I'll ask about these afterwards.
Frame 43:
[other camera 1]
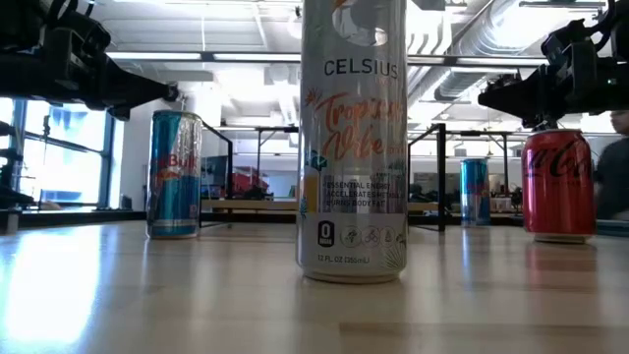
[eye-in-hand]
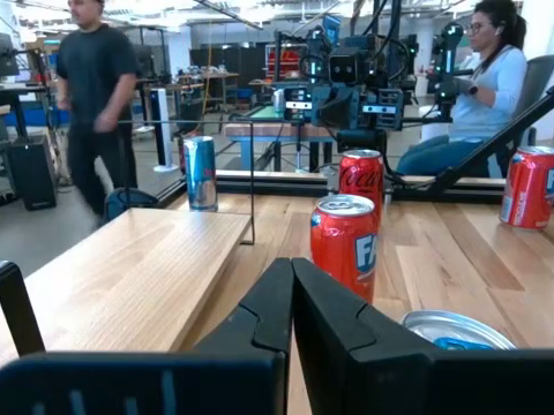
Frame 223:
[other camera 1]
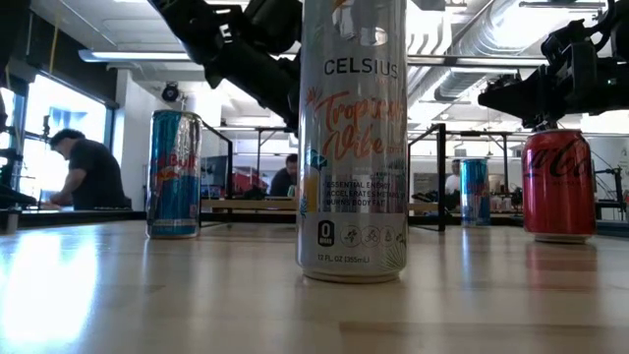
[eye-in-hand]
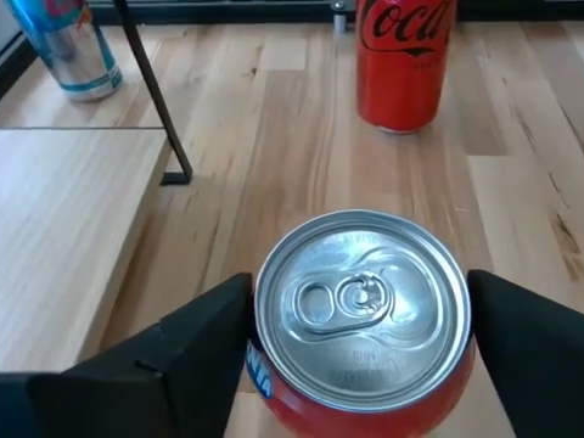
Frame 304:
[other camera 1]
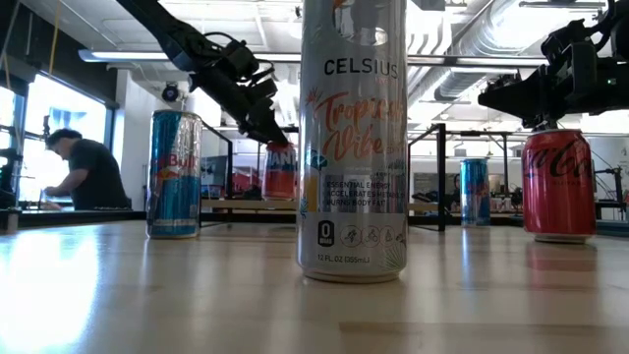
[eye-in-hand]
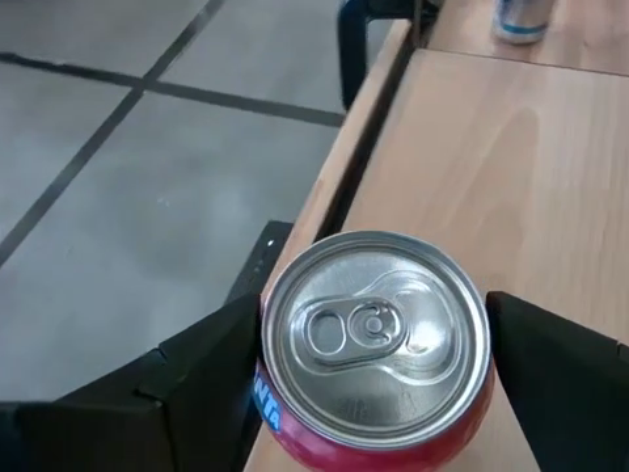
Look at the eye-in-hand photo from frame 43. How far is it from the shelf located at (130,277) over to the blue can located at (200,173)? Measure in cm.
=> 29.1 cm
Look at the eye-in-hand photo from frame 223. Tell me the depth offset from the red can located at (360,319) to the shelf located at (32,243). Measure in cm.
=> 12.7 cm
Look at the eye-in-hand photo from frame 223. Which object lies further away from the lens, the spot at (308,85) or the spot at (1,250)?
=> the spot at (308,85)
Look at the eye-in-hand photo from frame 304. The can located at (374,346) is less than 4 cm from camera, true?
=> no
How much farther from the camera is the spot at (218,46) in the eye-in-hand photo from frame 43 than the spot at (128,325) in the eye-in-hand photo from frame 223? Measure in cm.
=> 399.4 cm
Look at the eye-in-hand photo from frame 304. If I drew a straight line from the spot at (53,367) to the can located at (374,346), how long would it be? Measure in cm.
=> 136.3 cm
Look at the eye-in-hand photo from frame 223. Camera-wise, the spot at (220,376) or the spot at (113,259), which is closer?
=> the spot at (220,376)
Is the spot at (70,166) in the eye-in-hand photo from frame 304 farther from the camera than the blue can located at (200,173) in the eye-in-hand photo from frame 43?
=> yes
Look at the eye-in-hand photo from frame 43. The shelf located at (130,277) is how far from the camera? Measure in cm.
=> 38.2 cm
